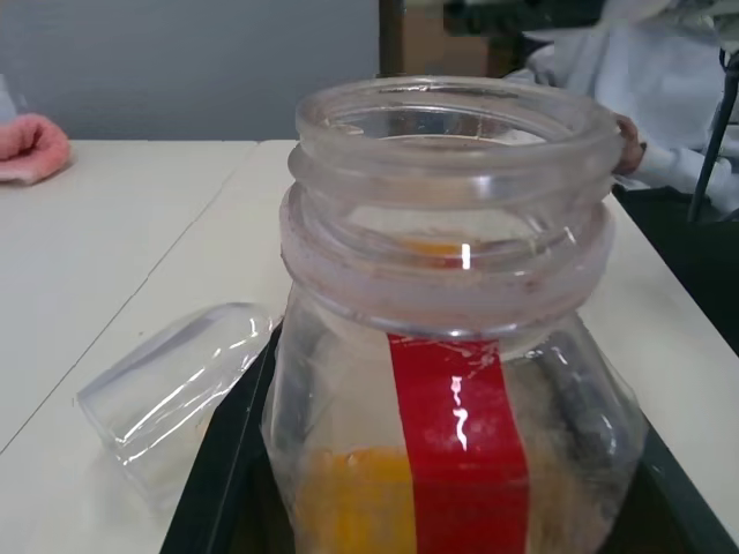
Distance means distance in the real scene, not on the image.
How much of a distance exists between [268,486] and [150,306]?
0.289 metres

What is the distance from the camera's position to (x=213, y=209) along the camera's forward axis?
439mm

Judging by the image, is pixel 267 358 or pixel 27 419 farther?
pixel 27 419

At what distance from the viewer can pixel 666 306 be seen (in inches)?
12.15

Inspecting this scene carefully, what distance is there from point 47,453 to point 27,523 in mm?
35

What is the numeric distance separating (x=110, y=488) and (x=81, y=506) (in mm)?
13

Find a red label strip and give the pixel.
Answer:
(456, 449)

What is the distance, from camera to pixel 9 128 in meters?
0.518

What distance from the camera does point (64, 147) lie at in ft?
1.762

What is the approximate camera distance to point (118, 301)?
324 millimetres

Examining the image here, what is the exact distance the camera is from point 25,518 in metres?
0.198

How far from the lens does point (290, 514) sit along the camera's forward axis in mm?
64

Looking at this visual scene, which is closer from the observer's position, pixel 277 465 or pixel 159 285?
pixel 277 465

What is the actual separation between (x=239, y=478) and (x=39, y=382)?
268 mm

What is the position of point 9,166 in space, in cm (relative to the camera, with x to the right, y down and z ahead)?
(-40.5, -12.9, 50.4)

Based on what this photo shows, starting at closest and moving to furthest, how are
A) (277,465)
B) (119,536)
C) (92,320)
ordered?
(277,465), (119,536), (92,320)

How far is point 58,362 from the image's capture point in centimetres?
27.3

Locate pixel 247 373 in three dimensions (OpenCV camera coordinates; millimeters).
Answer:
(-20, 15, 74)
